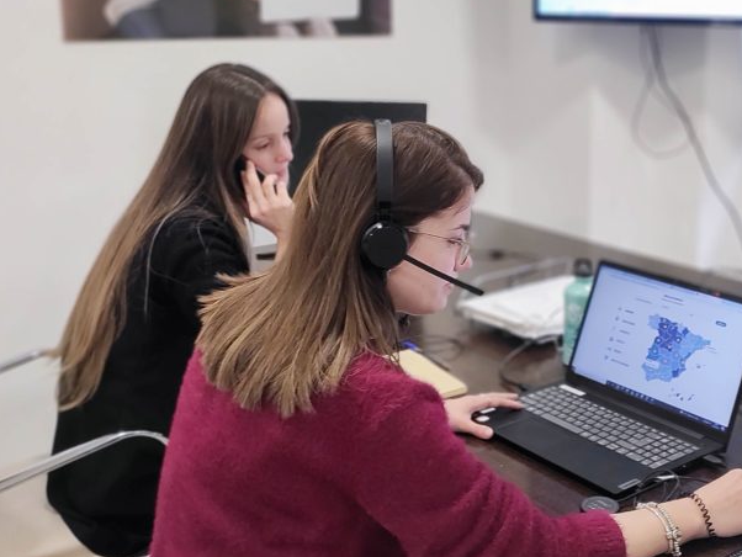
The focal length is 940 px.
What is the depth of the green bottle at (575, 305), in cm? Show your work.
Opposite edges: (590, 260), (561, 359)
Actual size ≈ 19.3 cm
Size in pixels = √((590 − 561)² + (359 − 260)²) = 103 px
Depth = focal length × actual size ÷ size in pixels = 940 × 19.3 ÷ 103 = 176.1 cm
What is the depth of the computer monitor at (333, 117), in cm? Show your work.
Opposite edges: (296, 114), (427, 117)
Actual size ≈ 29.4 cm
Size in pixels = √((427 − 296)² + (117 − 114)²) = 131 px
Depth = focal length × actual size ÷ size in pixels = 940 × 29.4 ÷ 131 = 211.0 cm
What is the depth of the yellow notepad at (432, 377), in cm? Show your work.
Opposite edges: (398, 352), (462, 395)
Actual size ≈ 13.8 cm
Size in pixels = √((462 − 398)² + (395 − 352)²) = 77 px
Depth = focal length × actual size ÷ size in pixels = 940 × 13.8 ÷ 77 = 168.5 cm
